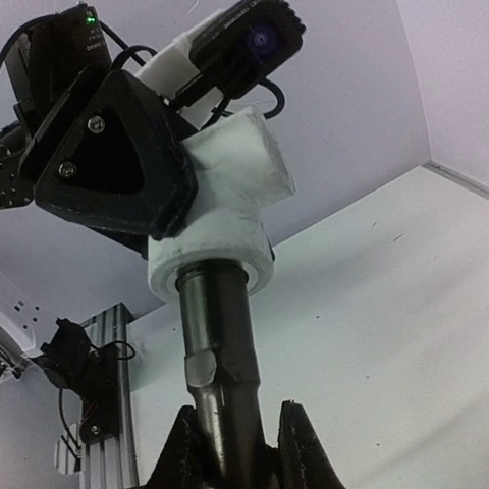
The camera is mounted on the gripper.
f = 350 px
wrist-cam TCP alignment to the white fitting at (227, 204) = 0.006 metres to the left; 0.055 metres up
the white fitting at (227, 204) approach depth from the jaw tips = 0.030 metres
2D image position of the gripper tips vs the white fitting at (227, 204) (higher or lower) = lower
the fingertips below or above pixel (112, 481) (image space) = above
